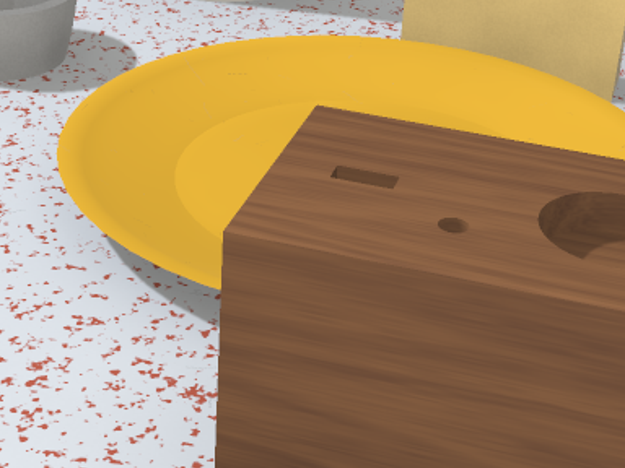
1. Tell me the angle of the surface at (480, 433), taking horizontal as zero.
approx. 90°
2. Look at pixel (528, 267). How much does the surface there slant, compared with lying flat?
approx. 0°
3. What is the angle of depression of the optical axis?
approx. 29°
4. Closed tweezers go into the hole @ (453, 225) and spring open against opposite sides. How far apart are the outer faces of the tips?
approx. 0.5cm
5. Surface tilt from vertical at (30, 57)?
approx. 12°
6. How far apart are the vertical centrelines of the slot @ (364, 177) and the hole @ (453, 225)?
approx. 2.0cm
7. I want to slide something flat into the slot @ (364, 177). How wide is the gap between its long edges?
approx. 0.5cm
